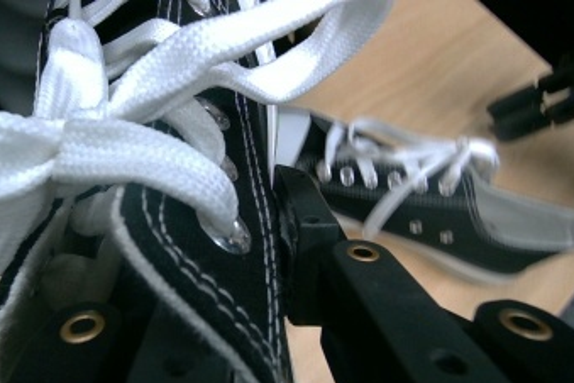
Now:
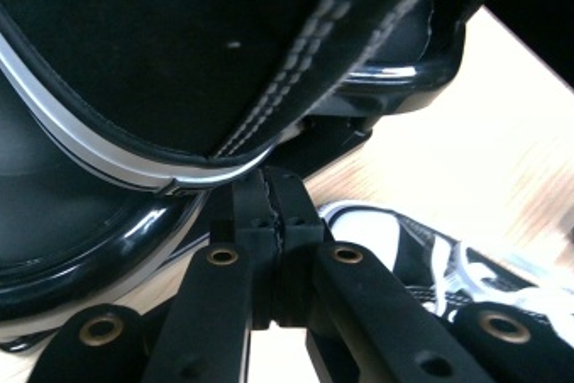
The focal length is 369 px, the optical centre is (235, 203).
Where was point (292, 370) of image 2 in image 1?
hidden
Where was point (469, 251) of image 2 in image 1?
[354, 133]
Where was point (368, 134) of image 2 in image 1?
hidden
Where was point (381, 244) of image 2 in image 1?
[293, 133]
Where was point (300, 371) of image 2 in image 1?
hidden
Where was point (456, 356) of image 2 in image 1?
on the gripper
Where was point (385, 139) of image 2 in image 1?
hidden
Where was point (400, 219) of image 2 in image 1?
[309, 116]
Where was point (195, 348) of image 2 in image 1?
on the gripper
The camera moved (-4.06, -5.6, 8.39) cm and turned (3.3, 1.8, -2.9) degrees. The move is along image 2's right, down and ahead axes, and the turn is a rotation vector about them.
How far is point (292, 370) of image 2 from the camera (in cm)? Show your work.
Same point in image 1: hidden, so can't triangulate
Estimated depth: about 20.4 cm
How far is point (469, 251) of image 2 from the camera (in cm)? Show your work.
Same point in image 1: (354, 133)
Lens distortion: small
Without the rotation = (354, 133) rotated by (-3.3, -1.8, 2.9) degrees = (343, 161)
Shift in x = 343 - 469 = -126 px
Pixels from centre = 343 - 235 = 108 px
Depth = (focal length * move right - pixels from centre * move ahead) / shift = (369 * (-4.06) - 108 * 8.39) / (-126) = (-1498.14 - 906.12) / (-126) = -2404.26 / (-126) = 19.1 cm
